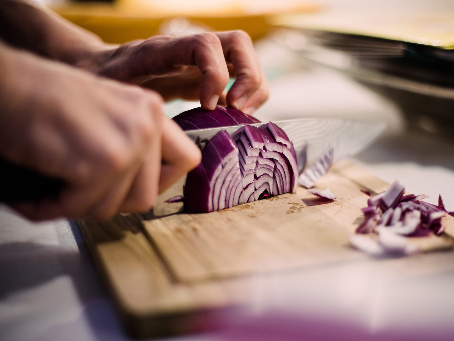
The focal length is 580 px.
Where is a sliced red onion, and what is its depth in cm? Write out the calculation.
Pixel: (238, 162)
Opposite edges: (170, 199), (294, 151)
Apparent size = sqrt((294 - 170)**2 + (199 - 151)**2) = 133 px
True size ~ 8.4 cm
Distance = focal length * true size / apparent size = 580 * 8.4 / 133 = 36.6 cm
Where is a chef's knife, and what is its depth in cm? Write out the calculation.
Pixel: (315, 136)
Opposite edges: (185, 132), (377, 136)
Apparent size = sqrt((377 - 185)**2 + (136 - 132)**2) = 192 px
True size ~ 13.7 cm
Distance = focal length * true size / apparent size = 580 * 13.7 / 192 = 41.4 cm
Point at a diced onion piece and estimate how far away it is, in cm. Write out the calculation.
Pixel: (316, 170)
Opposite edges: (301, 185), (333, 149)
Apparent size = sqrt((333 - 301)**2 + (185 - 149)**2) = 48 px
True size ~ 3.4 cm
Distance = focal length * true size / apparent size = 580 * 3.4 / 48 = 41.1 cm
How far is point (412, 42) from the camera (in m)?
0.43
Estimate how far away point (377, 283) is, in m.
0.30
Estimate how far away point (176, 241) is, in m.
0.32
